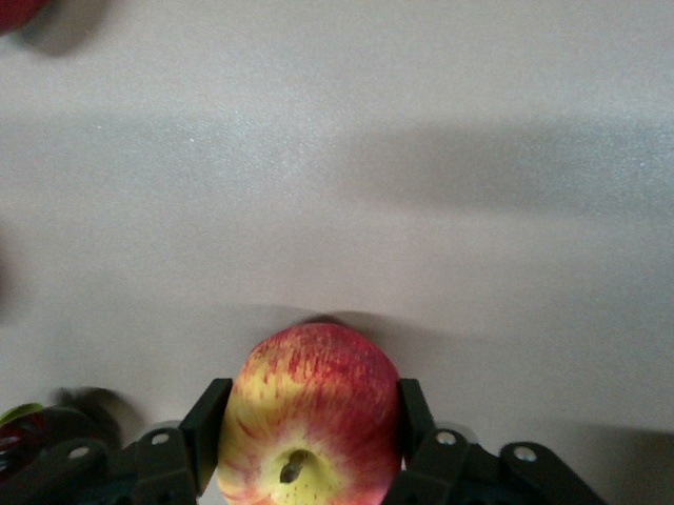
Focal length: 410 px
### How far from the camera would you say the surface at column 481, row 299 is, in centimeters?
16.9 centimeters

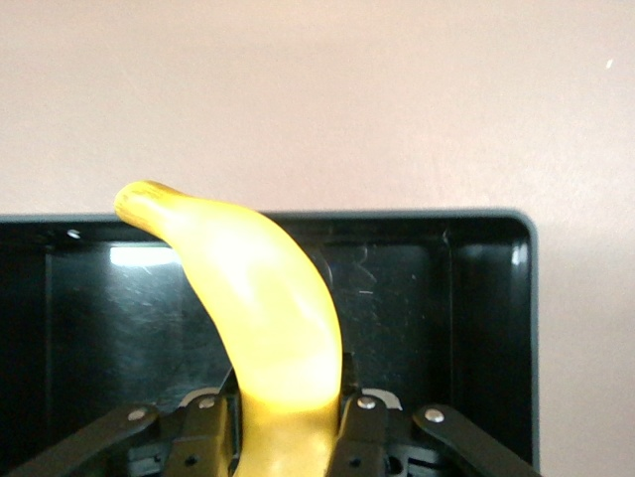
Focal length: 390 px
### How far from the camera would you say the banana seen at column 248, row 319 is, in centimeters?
11.3 centimeters

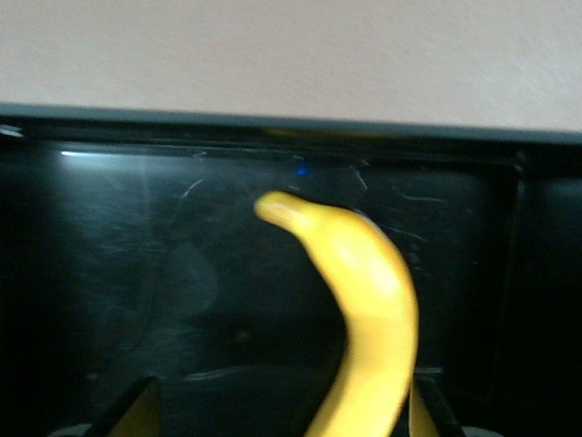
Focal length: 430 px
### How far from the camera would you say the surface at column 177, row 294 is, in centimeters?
24.7 centimeters

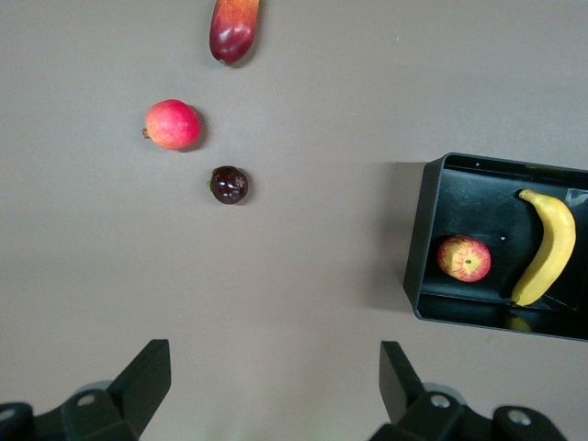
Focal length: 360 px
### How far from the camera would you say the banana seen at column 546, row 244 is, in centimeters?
56.7 centimeters

